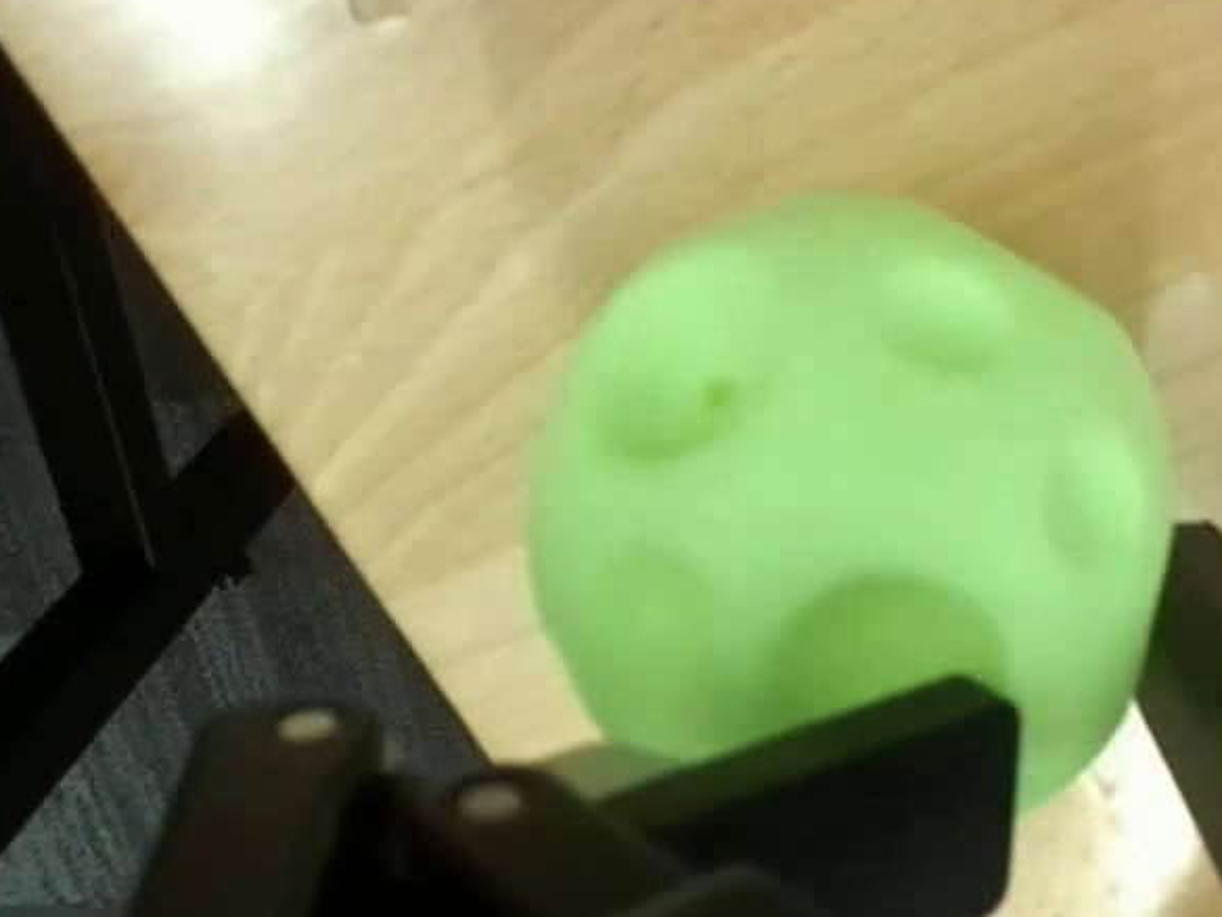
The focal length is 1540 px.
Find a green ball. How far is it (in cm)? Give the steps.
Location: (856, 478)
Opposite edges: (540, 446), (1168, 533)
Size in the image = sqrt((1168 - 540)^2 + (533 - 446)^2) = 634 px
Real size: about 6.1 cm
Depth = focal length * real size / size in the image = 1540 * 6.1 / 634 = 14.8 cm
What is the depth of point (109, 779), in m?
1.222
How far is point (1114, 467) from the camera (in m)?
0.142
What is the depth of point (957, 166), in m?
0.167
